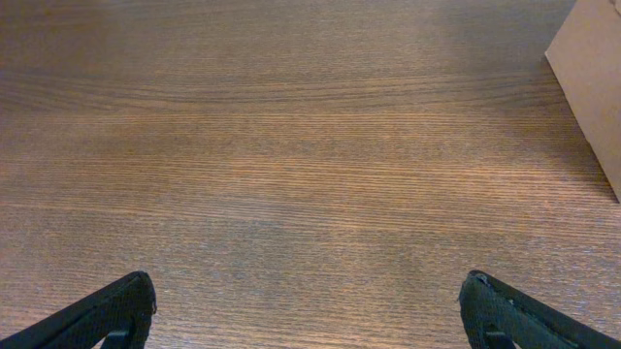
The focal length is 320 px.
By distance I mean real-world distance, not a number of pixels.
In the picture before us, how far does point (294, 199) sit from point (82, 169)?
18.7 centimetres

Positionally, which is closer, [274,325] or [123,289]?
[123,289]

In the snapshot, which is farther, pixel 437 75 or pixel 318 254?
pixel 437 75

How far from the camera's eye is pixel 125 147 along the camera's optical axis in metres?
0.267

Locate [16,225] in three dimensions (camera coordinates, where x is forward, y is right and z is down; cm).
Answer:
(24.3, -22.9, 3.9)

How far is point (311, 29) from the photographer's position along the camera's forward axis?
31.0 centimetres

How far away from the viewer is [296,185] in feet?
0.737

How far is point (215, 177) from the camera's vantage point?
9.37 inches

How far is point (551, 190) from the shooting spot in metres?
0.196

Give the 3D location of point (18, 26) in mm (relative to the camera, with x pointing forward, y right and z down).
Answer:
(399, -374, -190)

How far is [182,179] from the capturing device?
24.1 cm

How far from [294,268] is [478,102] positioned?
0.600 feet

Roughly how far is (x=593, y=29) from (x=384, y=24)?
156mm

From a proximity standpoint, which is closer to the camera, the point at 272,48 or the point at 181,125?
the point at 181,125

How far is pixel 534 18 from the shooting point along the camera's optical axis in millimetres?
273

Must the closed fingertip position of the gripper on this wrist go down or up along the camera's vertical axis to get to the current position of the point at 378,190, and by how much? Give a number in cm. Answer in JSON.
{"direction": "up", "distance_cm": 2.3}

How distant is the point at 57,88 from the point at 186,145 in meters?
0.186

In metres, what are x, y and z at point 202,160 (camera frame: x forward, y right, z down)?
(0.249, -0.086, -0.012)

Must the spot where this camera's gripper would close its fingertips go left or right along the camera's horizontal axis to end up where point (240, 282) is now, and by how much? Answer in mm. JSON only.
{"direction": "left", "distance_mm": 44}

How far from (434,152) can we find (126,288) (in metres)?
0.200

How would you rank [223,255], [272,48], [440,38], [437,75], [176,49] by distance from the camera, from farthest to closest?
[176,49] → [272,48] → [440,38] → [437,75] → [223,255]

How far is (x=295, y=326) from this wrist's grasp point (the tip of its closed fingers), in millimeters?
99

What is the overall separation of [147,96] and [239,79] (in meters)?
0.091

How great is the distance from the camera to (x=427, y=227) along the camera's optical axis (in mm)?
196

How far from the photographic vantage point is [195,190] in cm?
23.5

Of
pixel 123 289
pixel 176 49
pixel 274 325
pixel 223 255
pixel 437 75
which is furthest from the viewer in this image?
pixel 176 49

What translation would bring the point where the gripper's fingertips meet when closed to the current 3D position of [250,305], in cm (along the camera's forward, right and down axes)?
(9.3, -3.5, 4.5)
